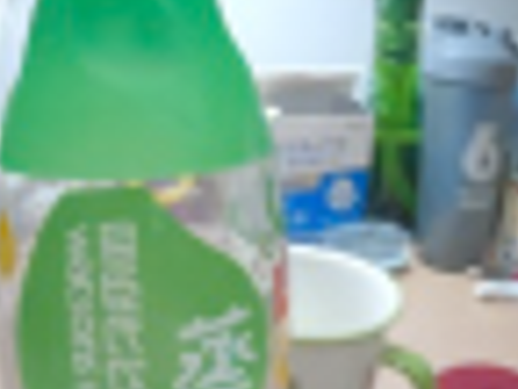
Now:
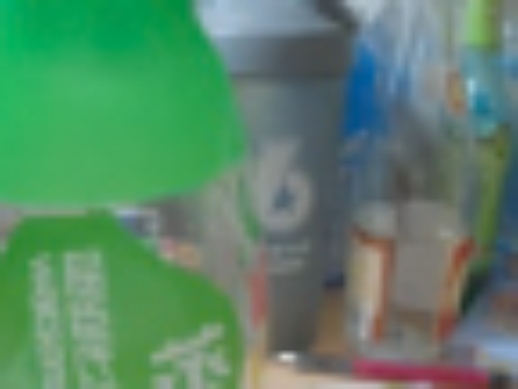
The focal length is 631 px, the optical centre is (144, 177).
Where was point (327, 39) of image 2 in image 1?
[510, 67]
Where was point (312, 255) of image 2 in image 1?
[493, 199]
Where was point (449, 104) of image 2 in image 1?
out of view
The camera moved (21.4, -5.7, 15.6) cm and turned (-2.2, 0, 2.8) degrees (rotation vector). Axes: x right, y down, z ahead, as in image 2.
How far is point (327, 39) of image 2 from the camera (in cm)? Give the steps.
In image 1: (510, 67)
Lens distortion: too large to triangulate
Depth ≈ 29.5 cm
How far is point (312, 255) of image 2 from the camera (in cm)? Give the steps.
In image 1: (493, 199)
Lens distortion: too large to triangulate
Depth ≈ 33.9 cm
